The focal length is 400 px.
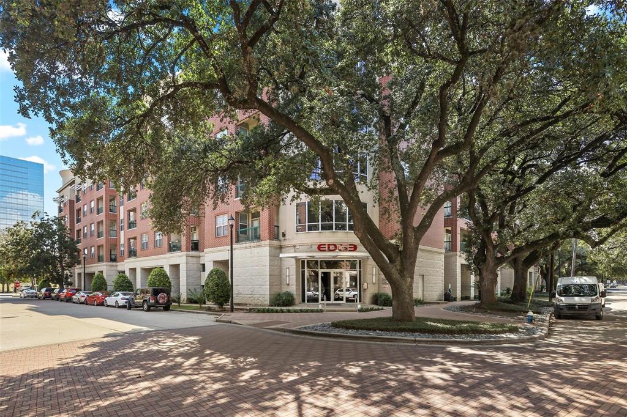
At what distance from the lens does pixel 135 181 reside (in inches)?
584

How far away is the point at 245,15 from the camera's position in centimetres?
1038

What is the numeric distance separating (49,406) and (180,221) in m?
11.9

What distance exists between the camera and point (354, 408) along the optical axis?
229 inches

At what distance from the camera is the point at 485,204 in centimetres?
2267

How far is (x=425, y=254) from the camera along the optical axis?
3062 centimetres

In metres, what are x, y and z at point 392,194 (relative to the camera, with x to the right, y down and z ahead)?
(3.62, -0.66, 18.17)

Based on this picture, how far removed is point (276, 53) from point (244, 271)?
18766 mm

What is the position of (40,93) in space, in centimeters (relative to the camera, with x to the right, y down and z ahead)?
(-729, -307, 1056)

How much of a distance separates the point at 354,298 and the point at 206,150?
14.4 m

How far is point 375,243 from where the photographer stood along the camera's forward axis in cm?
1394

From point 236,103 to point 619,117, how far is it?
13.5 m

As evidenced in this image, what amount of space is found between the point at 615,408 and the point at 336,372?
4.50 m

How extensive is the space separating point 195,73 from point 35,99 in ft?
16.7

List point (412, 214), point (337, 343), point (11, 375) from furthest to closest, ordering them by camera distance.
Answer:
point (412, 214), point (337, 343), point (11, 375)

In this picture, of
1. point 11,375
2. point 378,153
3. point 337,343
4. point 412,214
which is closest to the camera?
point 11,375

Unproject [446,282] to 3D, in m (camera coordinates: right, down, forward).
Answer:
(12.06, 6.68, 35.78)

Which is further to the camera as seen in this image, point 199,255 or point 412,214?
point 199,255

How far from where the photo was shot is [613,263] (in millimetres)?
48906

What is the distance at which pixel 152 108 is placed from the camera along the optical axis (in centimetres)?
1322

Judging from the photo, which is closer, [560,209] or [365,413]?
[365,413]

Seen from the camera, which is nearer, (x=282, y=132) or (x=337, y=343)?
(x=337, y=343)

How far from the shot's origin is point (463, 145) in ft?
42.1
